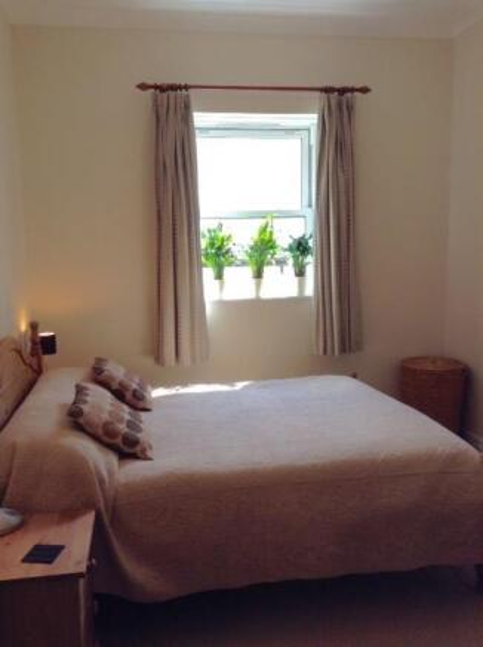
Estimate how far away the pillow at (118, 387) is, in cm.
340.6
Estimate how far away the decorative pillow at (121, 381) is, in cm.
340.6
